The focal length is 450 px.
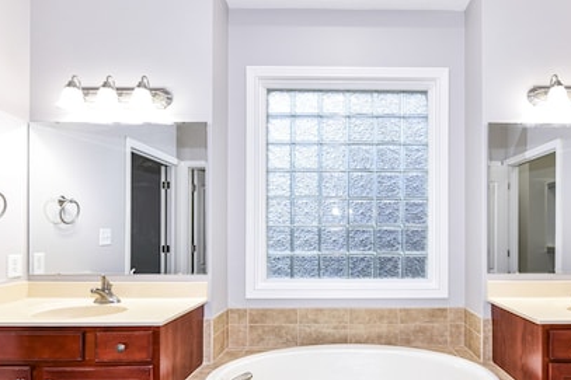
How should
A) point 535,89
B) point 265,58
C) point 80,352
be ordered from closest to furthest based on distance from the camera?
point 80,352 < point 535,89 < point 265,58

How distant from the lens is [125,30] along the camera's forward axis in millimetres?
2655

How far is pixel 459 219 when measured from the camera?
103 inches

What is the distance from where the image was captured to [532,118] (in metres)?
2.37

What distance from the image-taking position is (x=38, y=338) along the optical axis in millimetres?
1966

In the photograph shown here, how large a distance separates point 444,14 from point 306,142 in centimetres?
114

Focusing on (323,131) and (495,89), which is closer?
(495,89)

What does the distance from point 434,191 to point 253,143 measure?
3.75ft

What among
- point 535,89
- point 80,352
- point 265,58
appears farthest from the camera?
point 265,58

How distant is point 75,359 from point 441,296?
191 cm

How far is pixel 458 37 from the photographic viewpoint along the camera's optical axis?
2.70m

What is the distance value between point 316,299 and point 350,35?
1604 mm

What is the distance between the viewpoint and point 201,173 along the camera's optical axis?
2554 millimetres

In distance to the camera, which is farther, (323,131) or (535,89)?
(323,131)

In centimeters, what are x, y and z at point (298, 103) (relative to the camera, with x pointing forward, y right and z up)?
(287, 9, 54)

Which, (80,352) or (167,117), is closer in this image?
(80,352)

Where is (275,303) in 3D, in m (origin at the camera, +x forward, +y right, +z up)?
(2.66, -0.05, -0.69)

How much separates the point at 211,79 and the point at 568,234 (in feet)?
7.10

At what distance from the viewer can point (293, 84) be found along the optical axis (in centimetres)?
281

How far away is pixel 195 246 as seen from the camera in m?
2.51

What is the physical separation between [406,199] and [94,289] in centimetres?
186

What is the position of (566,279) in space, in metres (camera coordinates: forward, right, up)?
(2.28, 1.57, -0.50)

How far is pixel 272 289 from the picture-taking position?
8.74ft
